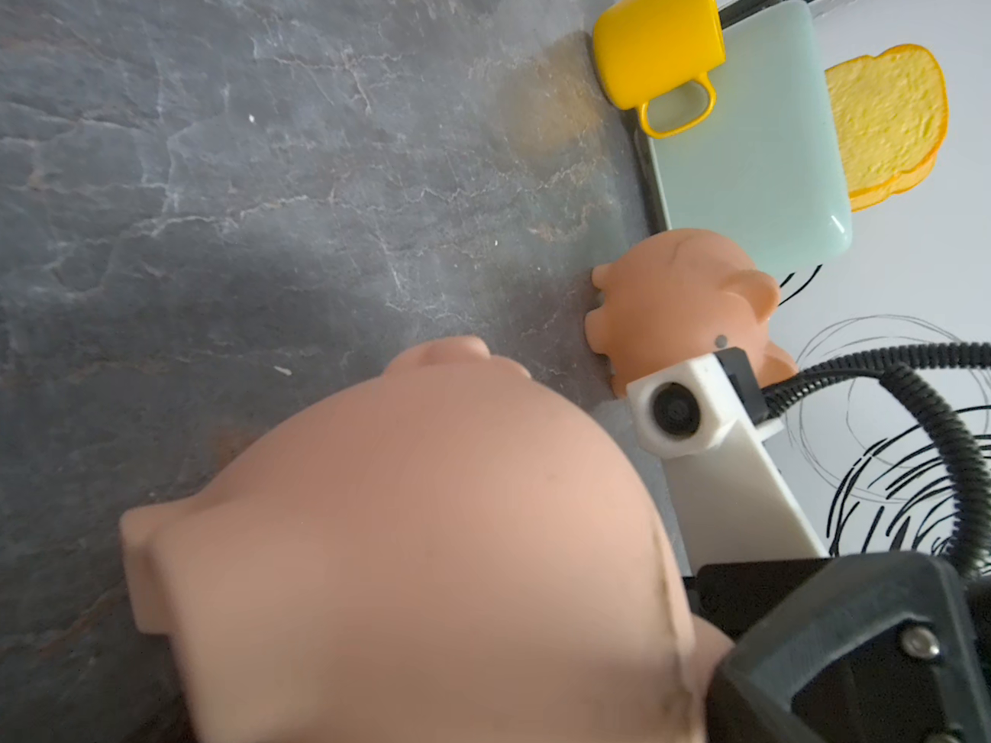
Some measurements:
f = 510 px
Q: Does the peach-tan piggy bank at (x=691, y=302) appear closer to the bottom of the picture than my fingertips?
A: no
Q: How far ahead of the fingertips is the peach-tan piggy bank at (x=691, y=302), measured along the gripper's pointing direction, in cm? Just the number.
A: 22.5
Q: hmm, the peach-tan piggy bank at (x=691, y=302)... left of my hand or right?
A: right
